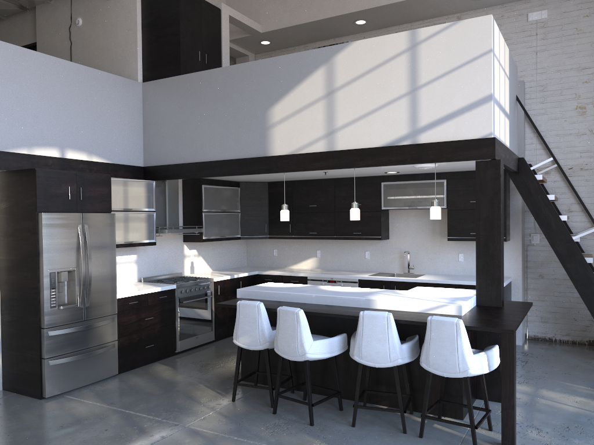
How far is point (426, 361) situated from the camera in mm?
3872

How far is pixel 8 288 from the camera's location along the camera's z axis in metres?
5.06

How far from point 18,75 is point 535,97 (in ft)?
20.6

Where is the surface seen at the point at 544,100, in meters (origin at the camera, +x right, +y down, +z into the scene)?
(3.30, -1.73, 6.86)

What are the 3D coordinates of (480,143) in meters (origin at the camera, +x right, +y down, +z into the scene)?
(1.66, -0.78, 4.66)

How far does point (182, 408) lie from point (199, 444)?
0.80m

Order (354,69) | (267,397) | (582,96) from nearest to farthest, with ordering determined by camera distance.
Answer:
(267,397) < (354,69) < (582,96)

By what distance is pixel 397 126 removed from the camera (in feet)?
16.6

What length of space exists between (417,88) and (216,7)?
140 inches

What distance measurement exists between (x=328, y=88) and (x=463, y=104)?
1.42m

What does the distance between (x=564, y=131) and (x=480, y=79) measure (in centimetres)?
278

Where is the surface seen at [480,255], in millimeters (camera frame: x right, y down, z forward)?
(1675, 227, 4693)

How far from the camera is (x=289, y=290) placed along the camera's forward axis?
5.24 metres

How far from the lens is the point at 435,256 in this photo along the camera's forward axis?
723 centimetres

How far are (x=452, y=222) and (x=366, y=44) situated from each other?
2734mm

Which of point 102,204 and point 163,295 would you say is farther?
point 163,295

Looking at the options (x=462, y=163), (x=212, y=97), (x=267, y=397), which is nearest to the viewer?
(x=267, y=397)

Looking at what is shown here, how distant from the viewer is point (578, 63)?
6653 millimetres

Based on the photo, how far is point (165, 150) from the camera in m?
6.58

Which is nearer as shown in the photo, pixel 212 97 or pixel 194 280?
pixel 212 97

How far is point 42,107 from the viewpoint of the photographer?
18.1 feet

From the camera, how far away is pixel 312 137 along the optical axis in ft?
18.1
